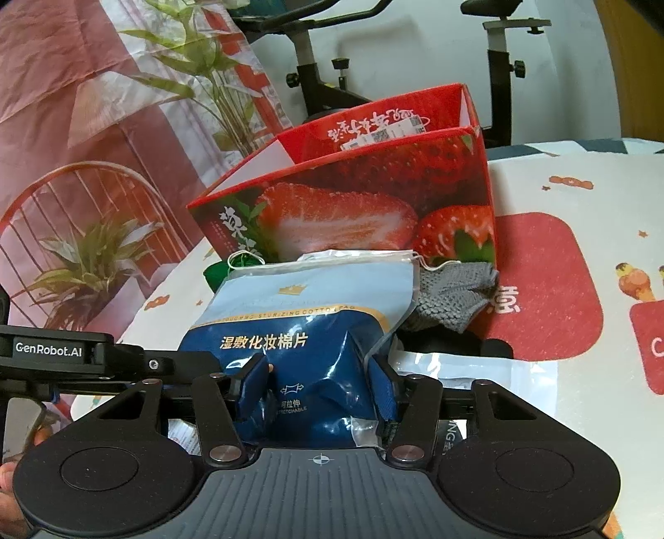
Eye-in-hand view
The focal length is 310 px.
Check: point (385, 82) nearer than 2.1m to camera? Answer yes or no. yes
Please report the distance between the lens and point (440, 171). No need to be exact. around 0.19m
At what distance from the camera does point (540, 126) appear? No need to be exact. around 0.79m
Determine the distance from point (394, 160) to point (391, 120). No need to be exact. around 0.22m
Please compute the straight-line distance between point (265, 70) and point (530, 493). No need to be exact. around 1.36m
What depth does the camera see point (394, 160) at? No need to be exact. around 0.19m
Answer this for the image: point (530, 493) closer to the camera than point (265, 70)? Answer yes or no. yes
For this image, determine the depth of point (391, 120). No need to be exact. around 0.36m
